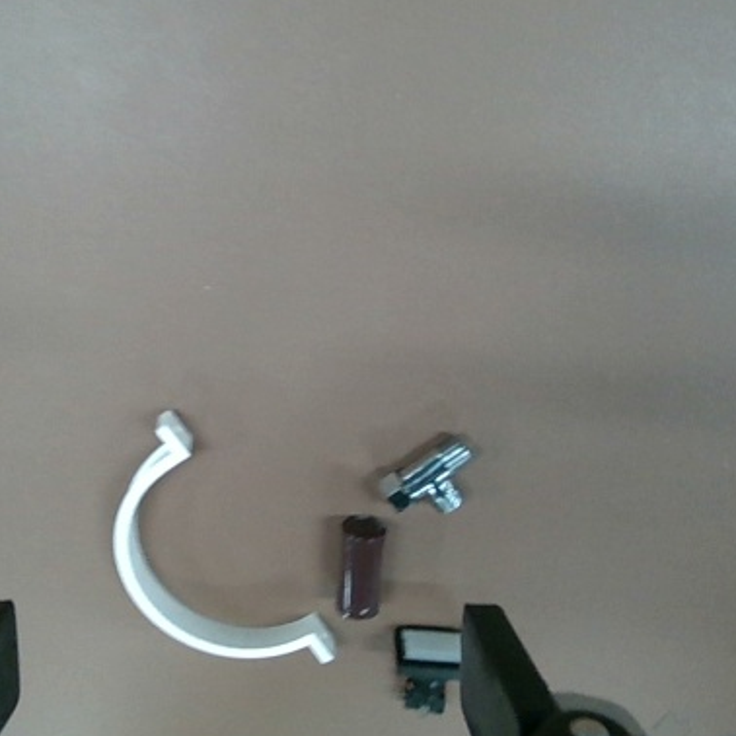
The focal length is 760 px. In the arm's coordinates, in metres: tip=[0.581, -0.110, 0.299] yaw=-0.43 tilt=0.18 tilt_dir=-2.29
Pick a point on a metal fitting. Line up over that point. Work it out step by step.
Metal fitting: at (429, 472)
Going straight down, the gripper lands at: (295, 330)
Error right in the picture ≈ 0.082 m
Error up in the picture ≈ -0.087 m
Picture right, in the arm's axes = (cos(yaw), sin(yaw)) = (cos(-0.43), sin(-0.43)) = (0.909, -0.417)
Picture up, in the arm's axes = (-sin(yaw), cos(yaw)) = (0.417, 0.909)
Move = error right × picture right + error up × picture up = 0.082 × (0.909, -0.417) + (-0.087) × (0.417, 0.909) = (0.038, -0.113) m
New position = tip + move = (0.581, -0.110) + (0.038, -0.113) = (0.619, -0.223) m
Length of the move = √(0.038² + (-0.113)²) = 0.119 m
Lined up before moving (within 0.02 m)? 0.119 ≥ 0.02, so no
